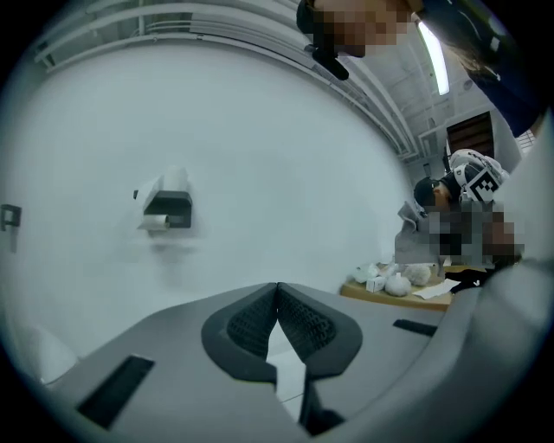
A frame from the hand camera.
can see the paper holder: True.
